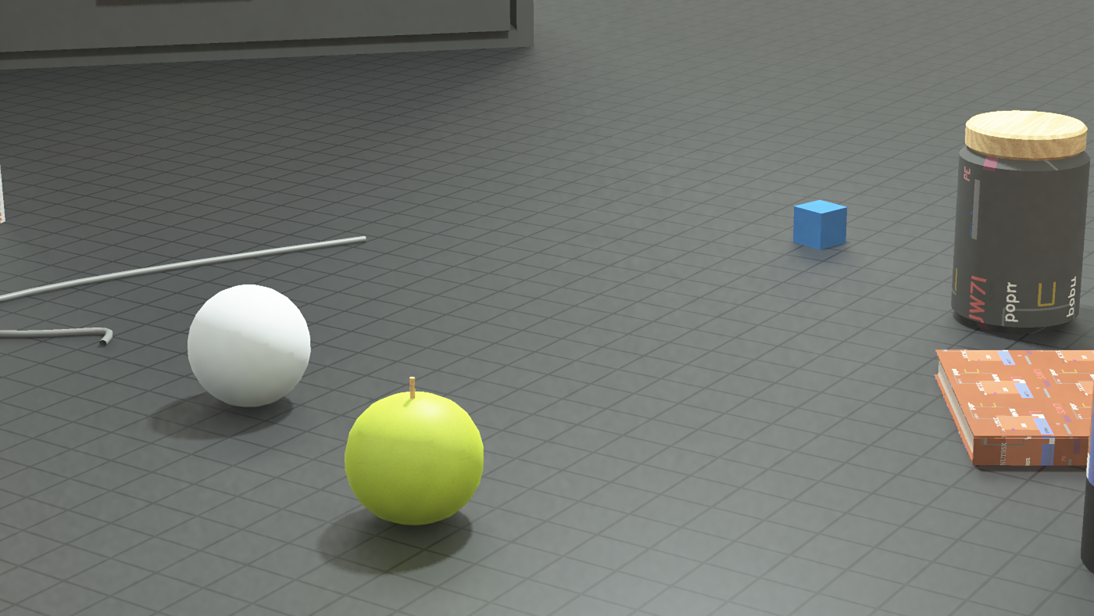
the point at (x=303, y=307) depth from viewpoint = 1.3 metres.
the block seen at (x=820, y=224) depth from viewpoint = 1.4 metres.
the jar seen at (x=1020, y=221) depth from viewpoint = 1.2 metres.
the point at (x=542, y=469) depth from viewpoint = 1.1 metres.
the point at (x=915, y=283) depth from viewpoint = 1.4 metres.
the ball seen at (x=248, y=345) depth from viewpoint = 1.1 metres.
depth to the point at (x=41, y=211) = 1.5 metres.
